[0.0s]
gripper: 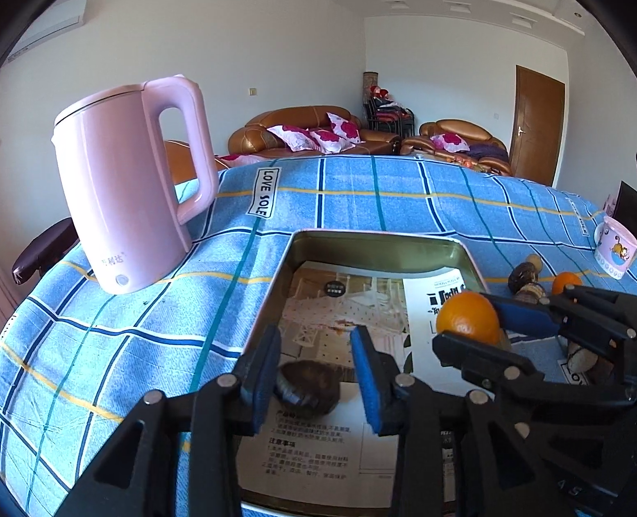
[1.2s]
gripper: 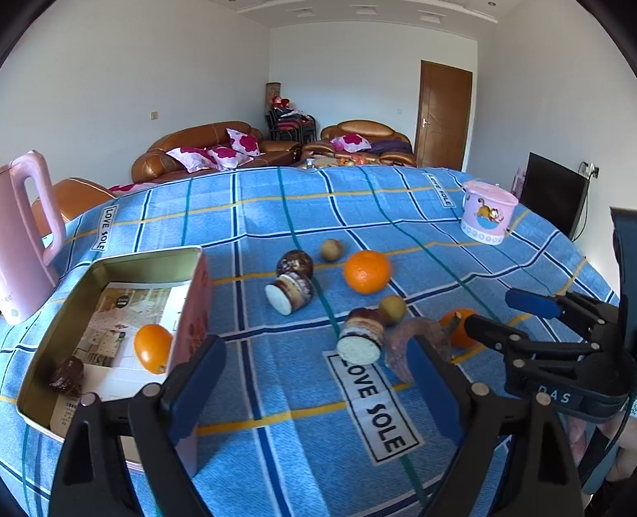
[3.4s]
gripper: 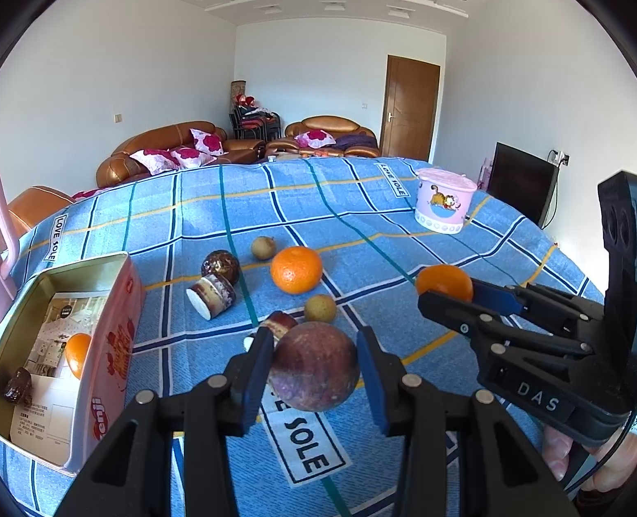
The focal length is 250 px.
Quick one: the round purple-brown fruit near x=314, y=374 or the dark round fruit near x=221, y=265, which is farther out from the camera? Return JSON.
{"estimate": "dark round fruit"}
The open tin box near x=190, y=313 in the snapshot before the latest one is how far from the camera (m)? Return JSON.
{"estimate_m": 0.163}
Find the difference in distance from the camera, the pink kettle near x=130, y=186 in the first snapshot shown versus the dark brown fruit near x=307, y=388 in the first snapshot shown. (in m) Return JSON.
{"estimate_m": 0.066}
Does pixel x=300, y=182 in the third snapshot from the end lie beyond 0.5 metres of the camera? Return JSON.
{"estimate": false}
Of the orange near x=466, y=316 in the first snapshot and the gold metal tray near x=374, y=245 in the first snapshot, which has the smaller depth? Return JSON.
{"estimate": "orange"}
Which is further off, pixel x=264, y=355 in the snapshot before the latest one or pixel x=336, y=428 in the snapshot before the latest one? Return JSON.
{"estimate": "pixel x=264, y=355 in the snapshot before the latest one"}
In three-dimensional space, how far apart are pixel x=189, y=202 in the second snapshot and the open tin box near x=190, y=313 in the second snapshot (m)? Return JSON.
{"estimate_m": 0.259}
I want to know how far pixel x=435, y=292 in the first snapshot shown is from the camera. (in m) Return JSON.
{"estimate_m": 0.204}
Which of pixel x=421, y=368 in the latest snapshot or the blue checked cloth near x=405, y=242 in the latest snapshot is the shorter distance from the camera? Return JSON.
{"estimate": "pixel x=421, y=368 in the latest snapshot"}
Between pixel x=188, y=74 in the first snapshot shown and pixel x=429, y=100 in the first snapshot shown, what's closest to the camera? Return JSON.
{"estimate": "pixel x=188, y=74 in the first snapshot shown"}
